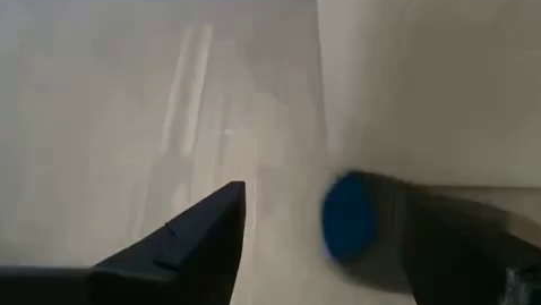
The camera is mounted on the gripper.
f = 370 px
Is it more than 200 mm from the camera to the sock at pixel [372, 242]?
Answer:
Yes.
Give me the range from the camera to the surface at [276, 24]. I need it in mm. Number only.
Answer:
418
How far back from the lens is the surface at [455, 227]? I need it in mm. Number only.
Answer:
74
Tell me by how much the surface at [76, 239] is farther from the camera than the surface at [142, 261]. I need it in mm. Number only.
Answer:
223
